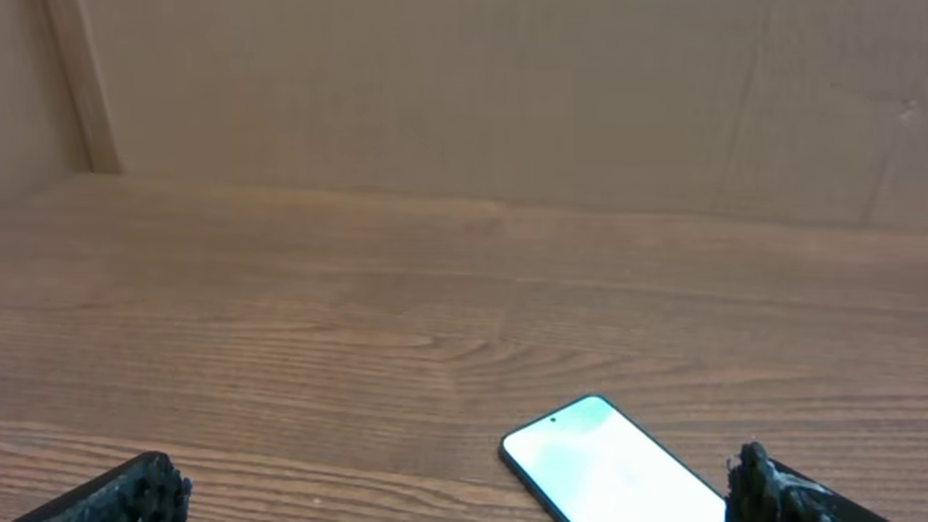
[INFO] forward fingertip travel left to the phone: 13.1 cm
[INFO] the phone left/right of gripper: right
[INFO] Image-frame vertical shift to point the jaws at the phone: down
